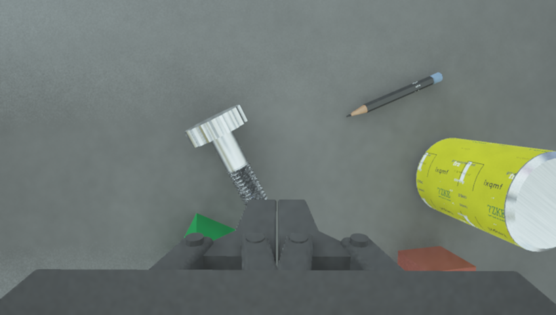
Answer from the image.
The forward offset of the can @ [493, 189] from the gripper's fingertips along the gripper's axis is 12.5 cm.
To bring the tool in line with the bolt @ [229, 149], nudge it left.
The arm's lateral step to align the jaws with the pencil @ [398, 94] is 11.1 cm to the right.
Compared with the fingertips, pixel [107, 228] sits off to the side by 14.0 cm to the left.
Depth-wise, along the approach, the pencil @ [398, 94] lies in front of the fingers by 21.0 cm.
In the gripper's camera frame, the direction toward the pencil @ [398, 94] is up.
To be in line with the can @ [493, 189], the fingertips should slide 15.6 cm to the right.
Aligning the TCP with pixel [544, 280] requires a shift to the right.
